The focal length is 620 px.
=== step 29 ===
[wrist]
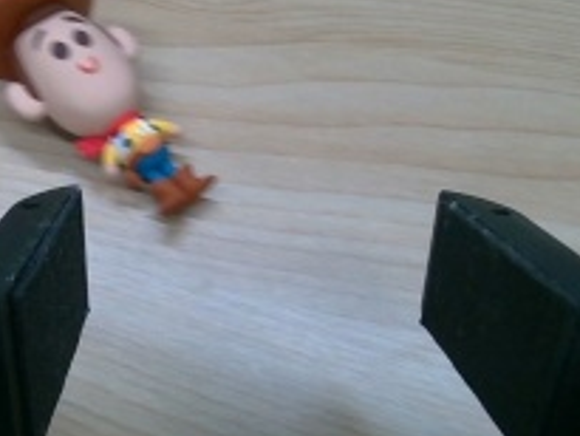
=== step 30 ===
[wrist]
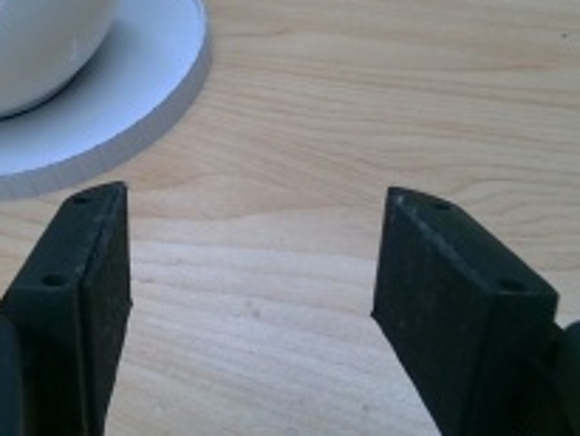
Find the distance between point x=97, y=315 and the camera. It's about 7.8 centimeters away.
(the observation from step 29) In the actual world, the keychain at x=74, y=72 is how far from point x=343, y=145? It comes to 7.1 centimeters.
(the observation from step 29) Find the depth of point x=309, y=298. Roughly 14.0 centimeters.
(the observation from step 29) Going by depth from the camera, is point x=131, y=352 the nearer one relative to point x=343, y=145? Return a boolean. True
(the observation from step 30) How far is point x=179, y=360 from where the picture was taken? Depth: 19.8 centimeters.
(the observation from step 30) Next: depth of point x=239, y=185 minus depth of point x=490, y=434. About 15.9 centimeters.
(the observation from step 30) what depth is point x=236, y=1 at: That's 32.3 centimeters.
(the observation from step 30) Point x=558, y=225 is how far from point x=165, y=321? Best guess: 13.8 centimeters.
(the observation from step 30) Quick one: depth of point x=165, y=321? That's 20.7 centimeters.
